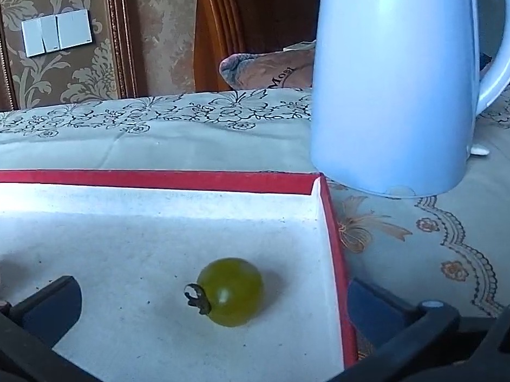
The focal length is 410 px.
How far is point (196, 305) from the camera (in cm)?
18.3
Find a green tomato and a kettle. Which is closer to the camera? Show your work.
Green tomato: at (227, 289), depth ≈ 17.9 cm
Kettle: at (399, 96), depth ≈ 27.2 cm
Depths: 17.9 < 27.2
Closer to the camera: green tomato
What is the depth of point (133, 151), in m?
0.402
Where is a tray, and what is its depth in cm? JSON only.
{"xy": [134, 235], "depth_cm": 26.5}
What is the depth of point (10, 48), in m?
0.823
